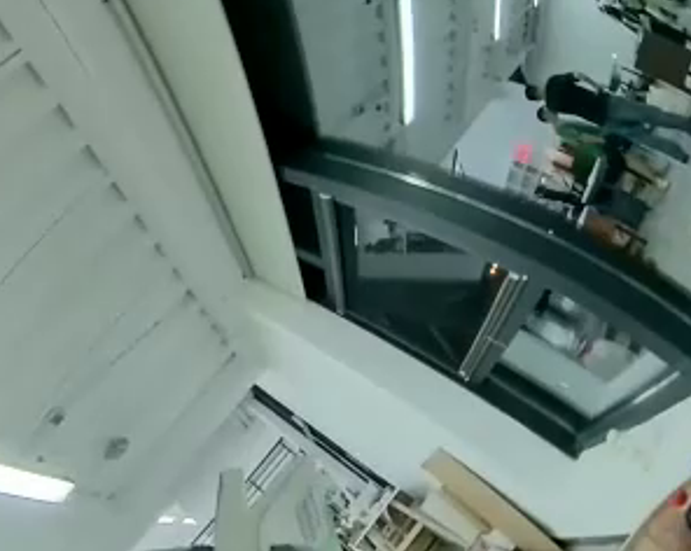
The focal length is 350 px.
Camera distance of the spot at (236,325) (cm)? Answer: about 258.2 cm
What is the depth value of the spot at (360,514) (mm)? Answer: about 2401 mm
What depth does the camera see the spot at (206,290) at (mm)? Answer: about 2254 mm
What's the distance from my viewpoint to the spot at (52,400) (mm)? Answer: about 1508 mm
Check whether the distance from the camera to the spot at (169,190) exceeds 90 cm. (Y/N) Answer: Y
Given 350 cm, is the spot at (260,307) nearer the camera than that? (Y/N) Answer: Y
